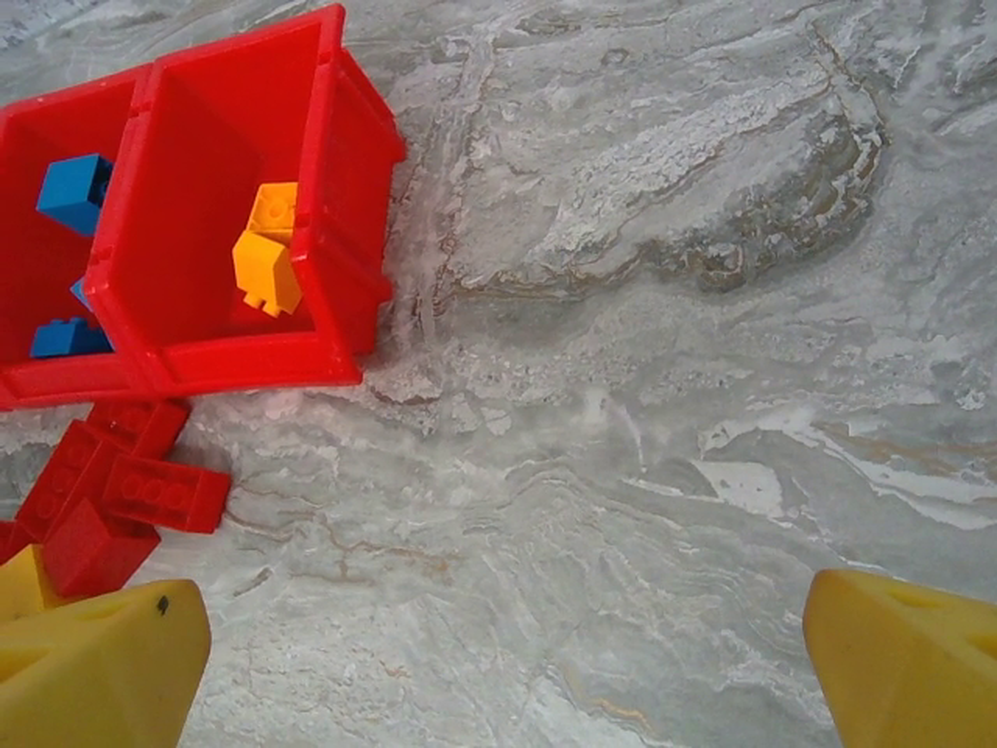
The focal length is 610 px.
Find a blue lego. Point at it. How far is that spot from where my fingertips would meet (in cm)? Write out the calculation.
Where the fingertips would meet: at (507, 605), depth ~ 9.3 cm
Blue lego: at (73, 187), depth ~ 34.2 cm
Ahead = object depth - fingertip depth = 34.2 - 9.3 = 24.9 cm
Right of the fingertips ~ -24.4 cm
Down from the fingertips ~ -14.2 cm
Straight-line distance = sqrt(ahead**2 + right**2 + down**2) = sqrt(24.9**2 + (-24.4)**2 + (-14.2)**2) = 37.6 cm
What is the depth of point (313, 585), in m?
0.292
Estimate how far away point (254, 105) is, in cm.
34.6
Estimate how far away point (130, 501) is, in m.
0.314
